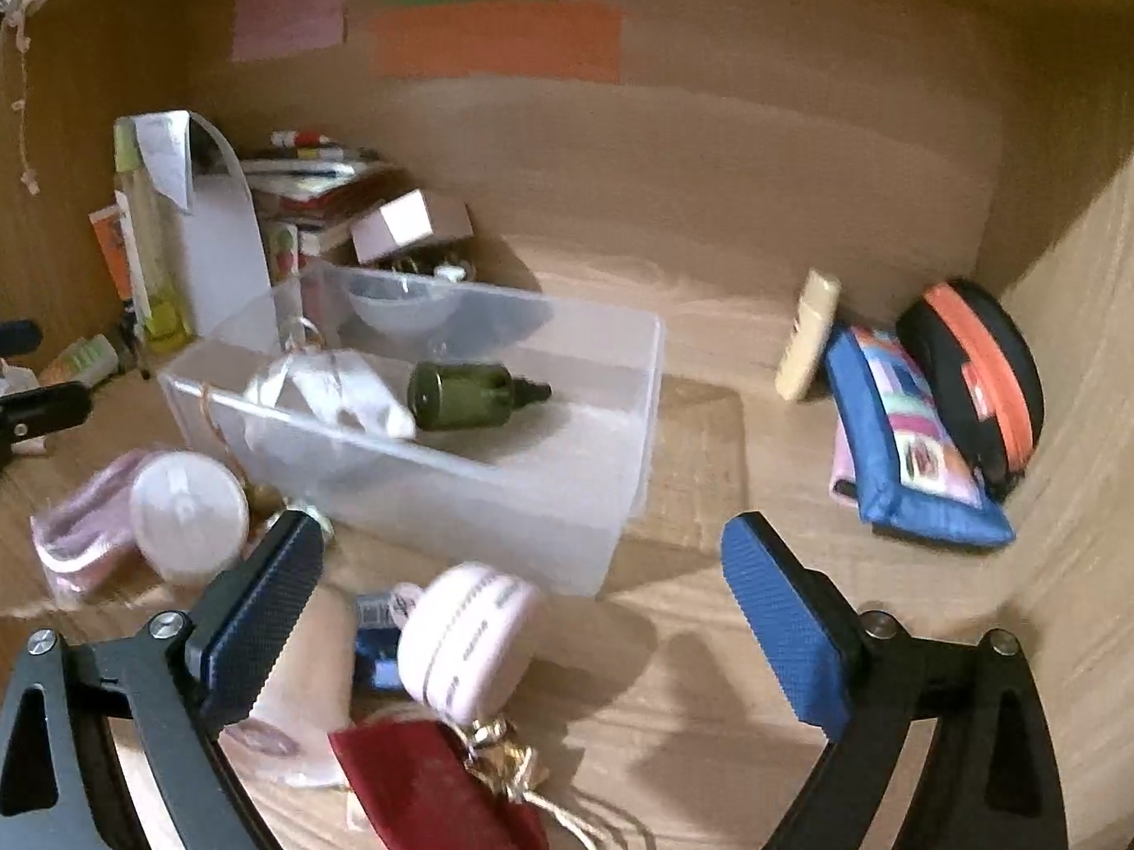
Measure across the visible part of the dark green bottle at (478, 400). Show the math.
Physical span: about 3.8 cm
Edge pixels: (478, 362), (478, 428)
Apparent span = 428 - 362 = 66 px
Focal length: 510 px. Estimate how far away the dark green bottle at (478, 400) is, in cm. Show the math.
Depth = focal length * physical span / apparent span = 510 * 3.8 / 66 = 29.4 cm
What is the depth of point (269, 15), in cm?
35.3
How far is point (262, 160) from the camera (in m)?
0.37
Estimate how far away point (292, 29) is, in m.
0.36
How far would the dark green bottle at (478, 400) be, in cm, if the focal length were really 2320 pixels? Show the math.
Depth = focal length * physical span / apparent span = 2320 * 3.8 / 66 = 133.6 cm
